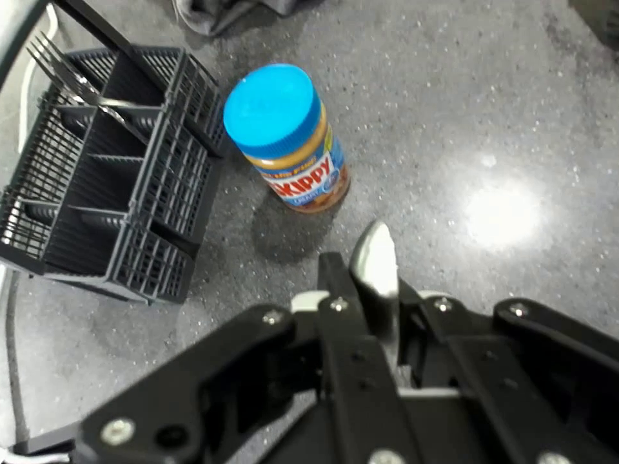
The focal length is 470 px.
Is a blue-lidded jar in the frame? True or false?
True
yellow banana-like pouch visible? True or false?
False
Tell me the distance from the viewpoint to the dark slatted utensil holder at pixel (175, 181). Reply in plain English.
Relative to the camera, the dark slatted utensil holder at pixel (175, 181) sits at a depth of 42.0 cm.
